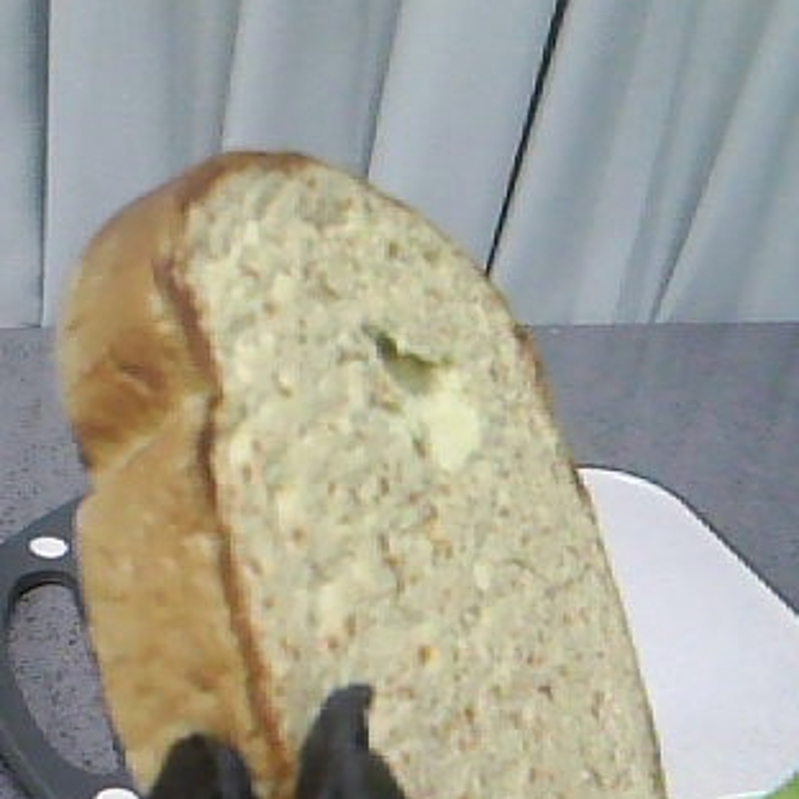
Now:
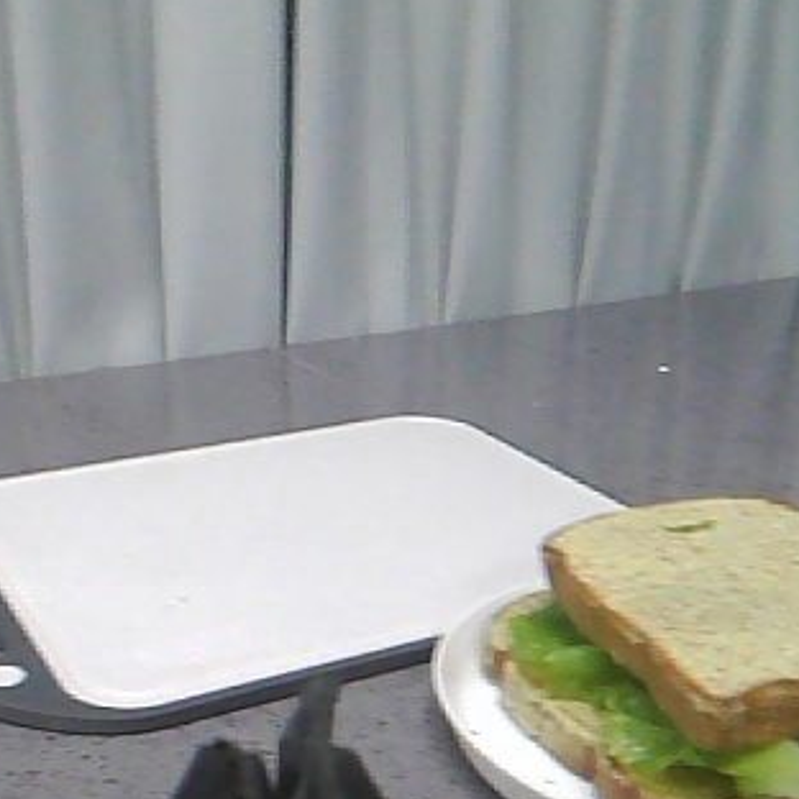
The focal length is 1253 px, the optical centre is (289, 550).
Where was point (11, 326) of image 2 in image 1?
hidden
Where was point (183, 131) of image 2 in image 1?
[415, 75]
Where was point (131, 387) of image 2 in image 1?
hidden
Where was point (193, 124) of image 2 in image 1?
[428, 68]
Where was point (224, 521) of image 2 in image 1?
hidden
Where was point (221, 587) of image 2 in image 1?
hidden
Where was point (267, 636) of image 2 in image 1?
hidden
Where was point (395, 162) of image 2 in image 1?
[647, 136]
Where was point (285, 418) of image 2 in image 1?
hidden
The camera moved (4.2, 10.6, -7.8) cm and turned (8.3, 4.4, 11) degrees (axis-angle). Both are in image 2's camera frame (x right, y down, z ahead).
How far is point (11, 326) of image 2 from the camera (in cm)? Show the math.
In image 1: hidden, so can't triangulate
Estimated depth ~ 80.8 cm
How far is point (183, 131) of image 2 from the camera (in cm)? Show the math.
In image 1: (415, 75)
Lens distortion: small
With the camera's turn undone = (415, 75) rotated by (-8.3, -4.4, -11) degrees = (244, 268)
Parallax in y = 268 - 131 = 137 px
Pixels from centre = 268 - 550 = -282 px
Depth = (focal length * move down - pixels from centre * move ahead) / parallax = (1253 * 10.6 - (-282) * (-7.8)) / 137 = (13281.8 - 2199.6) / 137 = 11082.2 / 137 = 80.9 cm
